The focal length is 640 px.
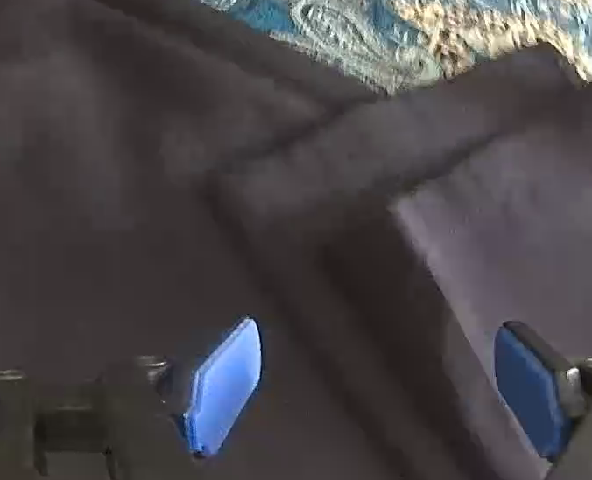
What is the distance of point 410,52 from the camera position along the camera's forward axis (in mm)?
308

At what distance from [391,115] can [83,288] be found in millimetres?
129

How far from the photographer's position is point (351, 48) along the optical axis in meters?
0.298

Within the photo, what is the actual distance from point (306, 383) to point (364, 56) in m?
0.173

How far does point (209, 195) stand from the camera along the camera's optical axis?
20.9 centimetres

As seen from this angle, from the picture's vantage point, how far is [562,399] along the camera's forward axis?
93 millimetres

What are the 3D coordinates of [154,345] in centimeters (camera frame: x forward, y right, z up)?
(18.2, -4.0, -3.0)

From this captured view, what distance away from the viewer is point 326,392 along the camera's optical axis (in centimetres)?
18.1

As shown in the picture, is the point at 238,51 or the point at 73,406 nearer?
the point at 73,406

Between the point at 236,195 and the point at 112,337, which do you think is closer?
the point at 112,337

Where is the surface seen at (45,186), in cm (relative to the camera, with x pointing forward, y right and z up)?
(19.7, -7.9, 1.5)

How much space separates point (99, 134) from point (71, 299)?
0.059 meters

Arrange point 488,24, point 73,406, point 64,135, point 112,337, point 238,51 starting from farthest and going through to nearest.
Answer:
point 488,24 → point 238,51 → point 64,135 → point 112,337 → point 73,406

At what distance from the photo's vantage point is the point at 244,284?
0.651 ft

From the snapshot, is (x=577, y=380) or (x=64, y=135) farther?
(x=64, y=135)

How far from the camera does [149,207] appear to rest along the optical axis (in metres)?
0.203

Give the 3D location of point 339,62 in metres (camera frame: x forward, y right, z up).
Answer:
(0.291, 0.019, 0.080)

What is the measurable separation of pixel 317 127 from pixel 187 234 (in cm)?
6.5

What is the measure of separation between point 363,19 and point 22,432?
0.281 meters

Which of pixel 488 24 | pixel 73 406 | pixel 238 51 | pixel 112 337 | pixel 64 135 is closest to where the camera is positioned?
pixel 73 406

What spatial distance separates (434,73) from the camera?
0.993ft

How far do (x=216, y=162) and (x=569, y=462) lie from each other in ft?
0.551

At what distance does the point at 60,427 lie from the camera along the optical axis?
3.34 inches
